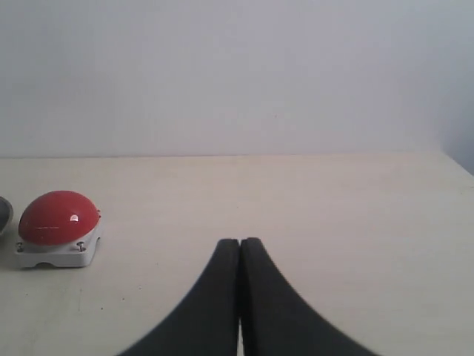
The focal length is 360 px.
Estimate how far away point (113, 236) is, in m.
0.50
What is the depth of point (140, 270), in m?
0.44
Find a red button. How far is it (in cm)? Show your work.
Location: (58, 217)
Edge pixels: (58, 190), (59, 266)
Size in the image = √((59 - 58)² + (266 - 190)²) = 76 px
Physical size ≈ 9.1 cm
Distance from the camera = focal length × physical size / size in the image = 360 × 9.1 / 76 = 43.1 cm
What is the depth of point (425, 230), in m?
0.51
